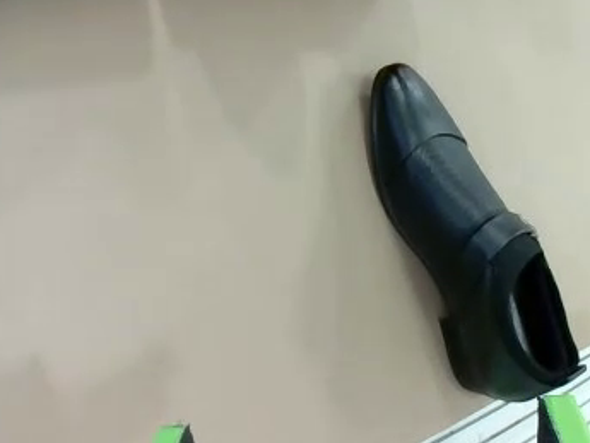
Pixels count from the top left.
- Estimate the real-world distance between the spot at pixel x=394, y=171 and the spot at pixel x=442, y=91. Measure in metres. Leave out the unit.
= 0.113
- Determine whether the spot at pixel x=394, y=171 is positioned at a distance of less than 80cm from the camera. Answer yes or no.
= yes
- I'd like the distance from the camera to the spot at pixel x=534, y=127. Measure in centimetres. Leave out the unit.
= 56.2
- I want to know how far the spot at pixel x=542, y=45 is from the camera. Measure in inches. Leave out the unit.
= 23.2
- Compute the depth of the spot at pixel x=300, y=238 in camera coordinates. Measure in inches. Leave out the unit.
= 17.0
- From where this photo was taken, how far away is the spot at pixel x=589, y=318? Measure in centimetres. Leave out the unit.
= 57.1
